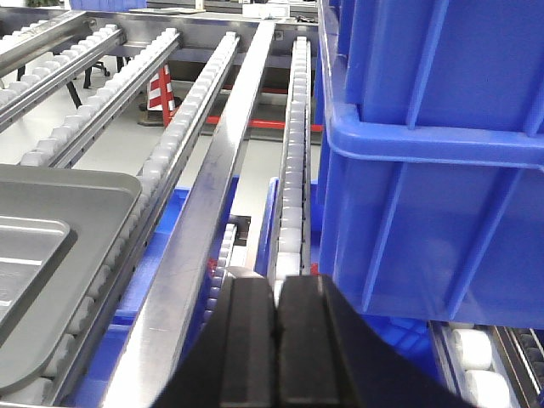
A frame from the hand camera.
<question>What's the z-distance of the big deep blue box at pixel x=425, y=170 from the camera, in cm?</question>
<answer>25.0 centimetres</answer>
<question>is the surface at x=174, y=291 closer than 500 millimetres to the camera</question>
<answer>Yes</answer>
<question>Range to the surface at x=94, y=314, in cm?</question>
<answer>32.5 centimetres</answer>
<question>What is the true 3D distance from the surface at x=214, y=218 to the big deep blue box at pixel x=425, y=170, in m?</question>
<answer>0.208 metres</answer>
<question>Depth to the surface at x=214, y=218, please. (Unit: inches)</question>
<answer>15.6 inches</answer>
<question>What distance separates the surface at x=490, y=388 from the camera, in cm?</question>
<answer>32.1 centimetres</answer>
